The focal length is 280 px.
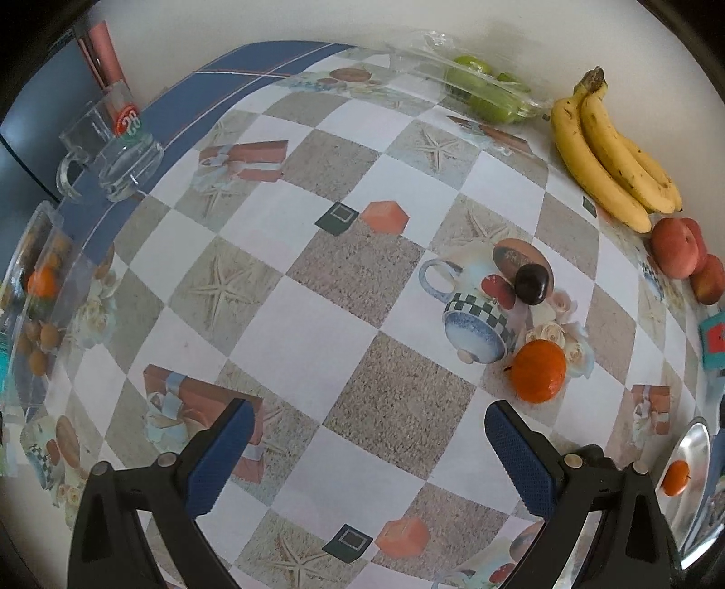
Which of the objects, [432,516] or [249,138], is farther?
[249,138]

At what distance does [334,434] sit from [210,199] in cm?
19.3

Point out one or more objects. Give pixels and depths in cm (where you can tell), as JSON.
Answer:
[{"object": "orange mandarin", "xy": [539, 372], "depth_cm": 12.6}, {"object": "glass mug", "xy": [113, 150]}, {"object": "patterned tablecloth", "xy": [281, 326], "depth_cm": 15.7}, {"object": "clear bag", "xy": [490, 91]}]

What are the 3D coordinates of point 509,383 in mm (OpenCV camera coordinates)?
(87, 40, 152)

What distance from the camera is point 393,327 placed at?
159 mm

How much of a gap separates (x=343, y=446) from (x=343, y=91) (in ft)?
1.042

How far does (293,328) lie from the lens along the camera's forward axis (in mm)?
156

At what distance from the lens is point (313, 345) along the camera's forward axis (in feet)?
0.506

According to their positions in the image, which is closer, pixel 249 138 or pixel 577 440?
pixel 577 440

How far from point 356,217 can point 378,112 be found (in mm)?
127

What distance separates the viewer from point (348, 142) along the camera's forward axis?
0.195 m

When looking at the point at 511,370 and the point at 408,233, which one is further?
the point at 408,233

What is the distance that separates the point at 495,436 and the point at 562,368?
66 millimetres

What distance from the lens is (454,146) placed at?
0.199 metres

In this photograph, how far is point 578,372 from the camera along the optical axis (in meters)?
0.154

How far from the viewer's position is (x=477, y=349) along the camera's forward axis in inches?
6.19

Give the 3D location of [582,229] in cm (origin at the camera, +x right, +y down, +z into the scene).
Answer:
(19.2, -8.0, 18.4)

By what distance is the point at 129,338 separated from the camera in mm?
149
